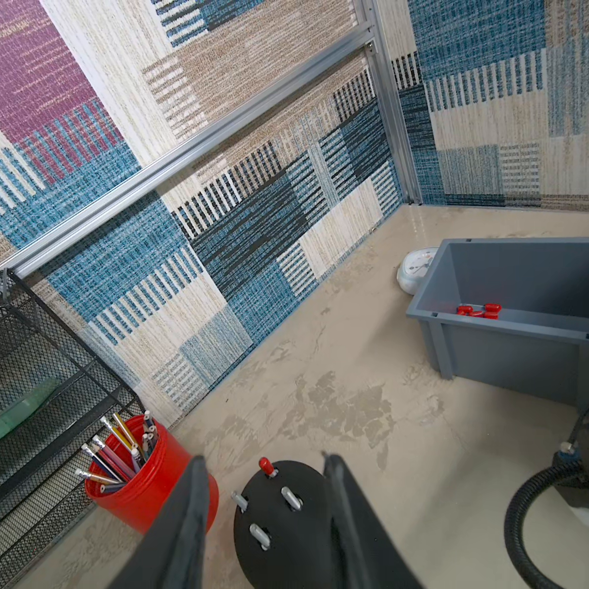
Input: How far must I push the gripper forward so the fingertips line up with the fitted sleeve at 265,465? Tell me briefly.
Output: 0.160 m along the approach axis.
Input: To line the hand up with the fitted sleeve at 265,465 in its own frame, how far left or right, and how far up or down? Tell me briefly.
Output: Shift 0.004 m to the left and 0.215 m down.
